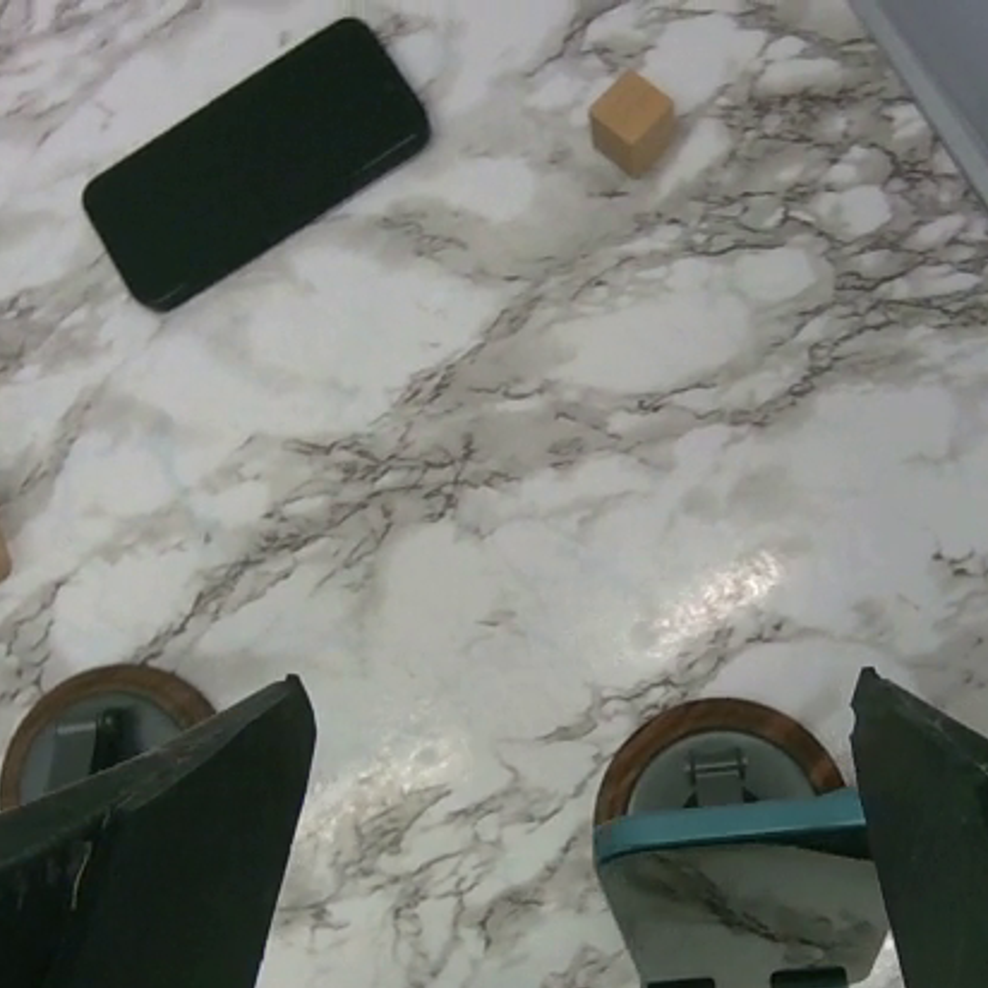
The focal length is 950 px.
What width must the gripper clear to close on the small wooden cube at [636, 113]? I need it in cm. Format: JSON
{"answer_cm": 3.3}

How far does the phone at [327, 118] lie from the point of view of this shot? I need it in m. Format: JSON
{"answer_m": 0.399}

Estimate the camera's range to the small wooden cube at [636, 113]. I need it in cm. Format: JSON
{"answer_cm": 36.9}

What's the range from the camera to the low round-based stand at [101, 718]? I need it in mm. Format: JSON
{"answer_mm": 353}

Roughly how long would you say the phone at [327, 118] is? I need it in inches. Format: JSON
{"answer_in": 5.8}

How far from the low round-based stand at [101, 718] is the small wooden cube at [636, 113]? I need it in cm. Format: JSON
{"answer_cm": 31.1}

